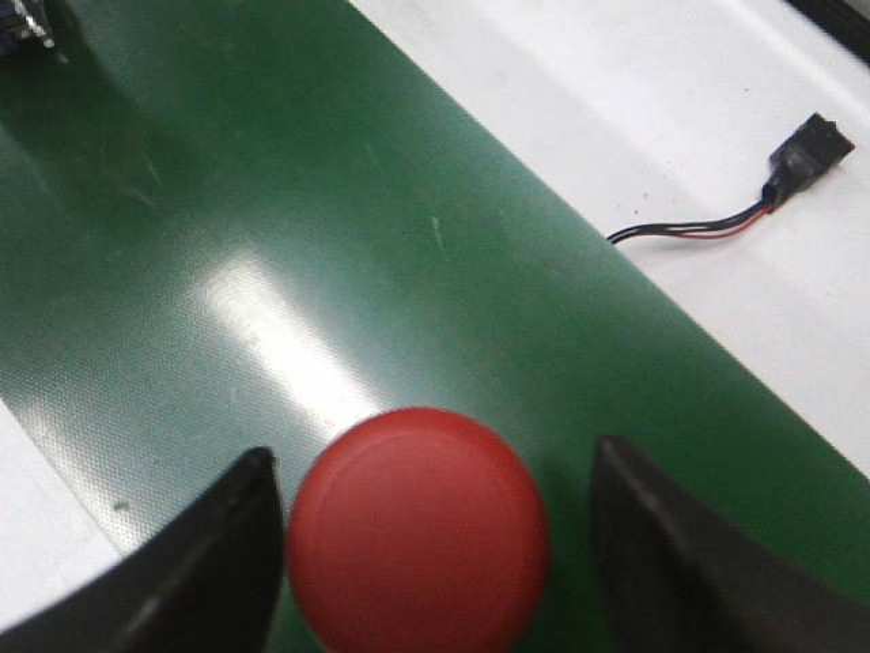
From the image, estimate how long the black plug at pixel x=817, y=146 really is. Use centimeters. 3.8 cm
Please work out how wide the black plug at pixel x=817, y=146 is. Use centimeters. 1.8 cm
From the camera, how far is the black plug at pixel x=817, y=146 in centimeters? 26.3 cm
